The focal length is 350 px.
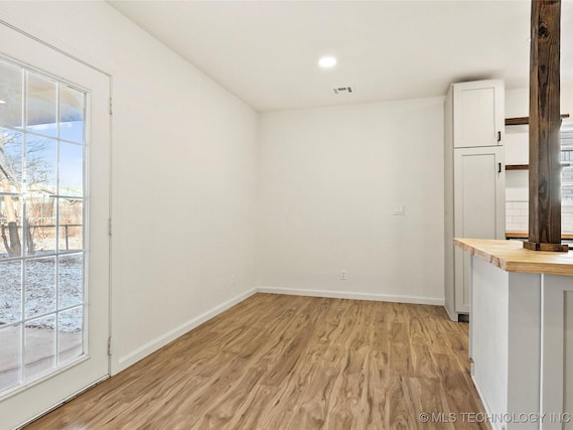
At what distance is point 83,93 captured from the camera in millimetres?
2243

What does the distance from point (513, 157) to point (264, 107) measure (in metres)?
3.13

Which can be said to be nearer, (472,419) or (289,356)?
(472,419)

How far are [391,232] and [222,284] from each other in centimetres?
224

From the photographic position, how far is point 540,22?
1839mm

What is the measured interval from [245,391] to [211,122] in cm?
270

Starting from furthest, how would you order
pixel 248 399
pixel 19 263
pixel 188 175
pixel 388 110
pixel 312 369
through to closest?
pixel 388 110 > pixel 188 175 > pixel 312 369 > pixel 248 399 > pixel 19 263

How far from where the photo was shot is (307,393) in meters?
2.23

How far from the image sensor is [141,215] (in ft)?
9.05

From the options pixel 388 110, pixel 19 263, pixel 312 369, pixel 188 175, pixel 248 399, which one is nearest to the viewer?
pixel 19 263

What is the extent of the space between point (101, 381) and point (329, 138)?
3764 mm

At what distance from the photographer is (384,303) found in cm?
450

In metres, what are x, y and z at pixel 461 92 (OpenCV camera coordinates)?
(1.87, -1.31, 3.79)

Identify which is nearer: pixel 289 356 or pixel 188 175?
pixel 289 356

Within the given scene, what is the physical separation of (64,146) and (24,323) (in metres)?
1.02

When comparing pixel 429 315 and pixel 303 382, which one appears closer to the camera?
pixel 303 382

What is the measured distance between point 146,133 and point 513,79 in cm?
378

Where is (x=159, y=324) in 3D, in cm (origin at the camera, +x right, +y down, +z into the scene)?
(-107, 93, 296)

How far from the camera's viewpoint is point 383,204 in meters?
4.62

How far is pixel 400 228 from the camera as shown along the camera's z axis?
179 inches

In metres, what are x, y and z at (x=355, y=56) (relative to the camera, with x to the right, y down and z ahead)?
(0.65, -1.48, 3.31)

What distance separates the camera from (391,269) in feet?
15.1

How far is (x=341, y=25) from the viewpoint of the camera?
2759 millimetres
